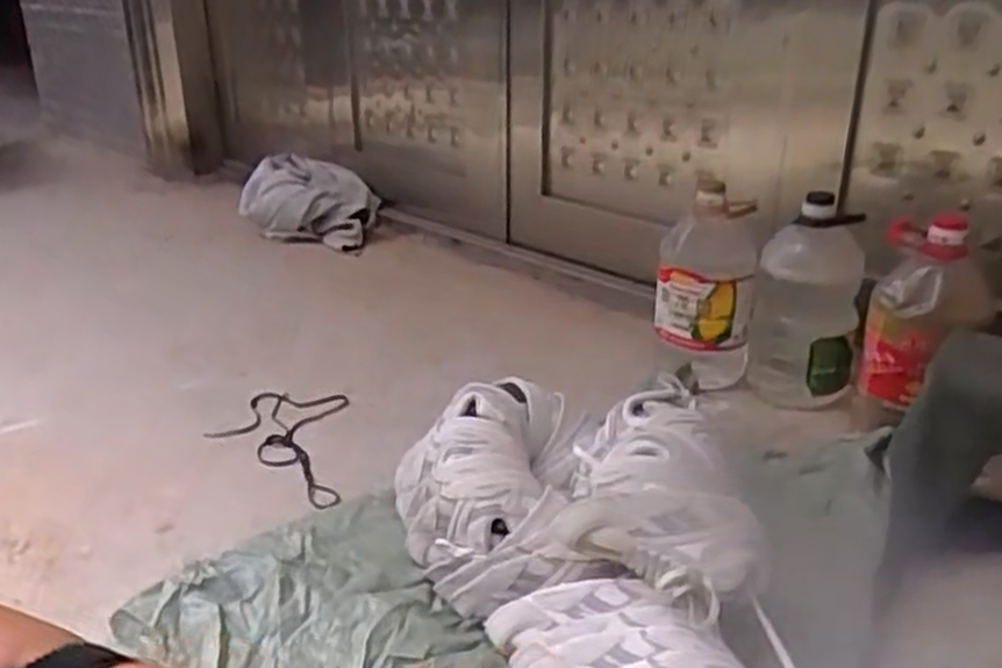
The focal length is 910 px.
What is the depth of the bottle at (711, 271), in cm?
156.9
